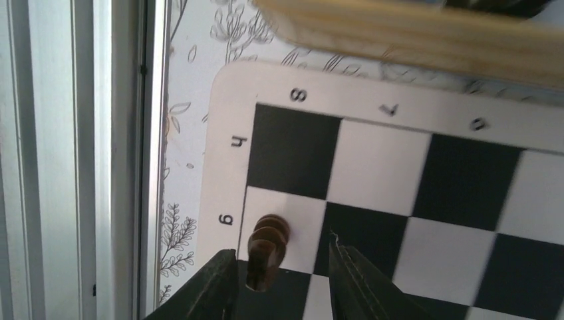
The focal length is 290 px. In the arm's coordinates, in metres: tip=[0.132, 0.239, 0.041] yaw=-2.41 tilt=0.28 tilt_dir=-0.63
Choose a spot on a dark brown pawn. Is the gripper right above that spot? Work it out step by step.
Dark brown pawn: at (269, 238)
Where the gripper would land: (294, 223)
Gap right in the picture ≈ -0.009 m
Gap up in the picture ≈ 0.002 m
Picture right, in the arm's axes = (cos(yaw), sin(yaw)) = (cos(-2.41), sin(-2.41)) = (-0.744, -0.668)
Picture up, in the arm's axes = (-sin(yaw), cos(yaw)) = (0.668, -0.744)
Move = gap right × picture right + gap up × picture up = -0.009 × (-0.744, -0.668) + 0.002 × (0.668, -0.744) = (0.008, 0.005) m
Target = tip + move = (0.132, 0.239) + (0.008, 0.005) = (0.140, 0.244) m
Length of the move = √(0.008² + 0.005²) = 0.009 m
Lined up (within 0.02 m)? 0.009 < 0.02, so yes
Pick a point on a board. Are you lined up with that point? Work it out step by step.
Board: at (416, 169)
Where the gripper would land: (294, 223)
Gap right in the picture ≈ 0.052 m
Gap up in the picture ≈ 0.025 m
Picture right, in the arm's axes = (cos(yaw), sin(yaw)) = (cos(-2.41), sin(-2.41)) = (-0.744, -0.668)
Picture up, in the arm's axes = (-sin(yaw), cos(yaw)) = (0.668, -0.744)
Move = gap right × picture right + gap up × picture up = 0.052 × (-0.744, -0.668) + 0.025 × (0.668, -0.744) = (-0.022, -0.053) m
Target = tip + move = (0.132, 0.239) + (-0.022, -0.053) = (0.110, 0.186) m
Length of the move = √((-0.022)² + (-0.053)²) = 0.057 m
Lined up (within 0.02 m)? 0.057 ≥ 0.02, so no
